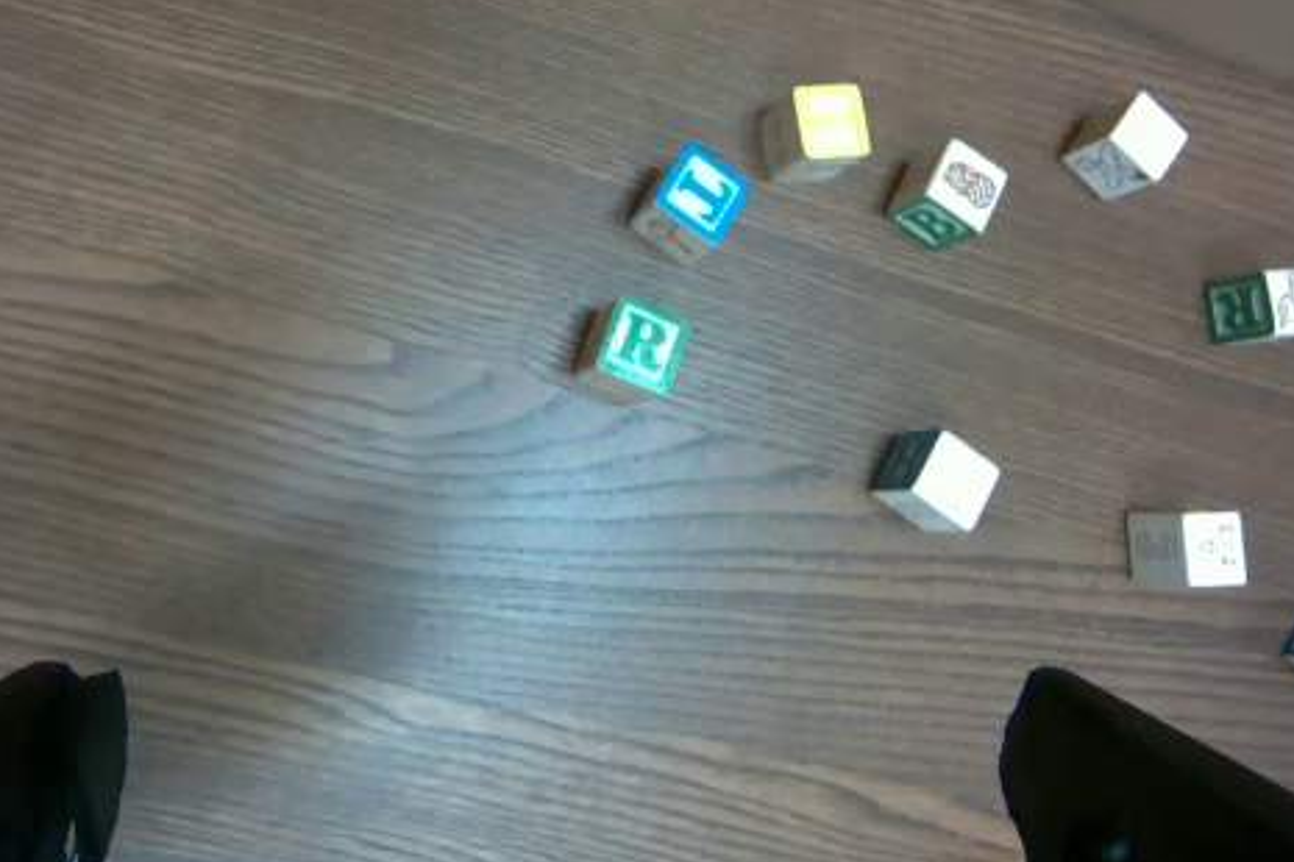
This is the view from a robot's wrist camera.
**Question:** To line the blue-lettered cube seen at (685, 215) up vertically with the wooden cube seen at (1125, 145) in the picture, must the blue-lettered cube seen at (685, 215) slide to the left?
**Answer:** no

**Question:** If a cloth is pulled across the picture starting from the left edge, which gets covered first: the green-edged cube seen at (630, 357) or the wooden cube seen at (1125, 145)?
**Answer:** the green-edged cube

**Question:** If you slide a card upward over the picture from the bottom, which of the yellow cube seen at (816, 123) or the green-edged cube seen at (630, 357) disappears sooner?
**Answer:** the green-edged cube

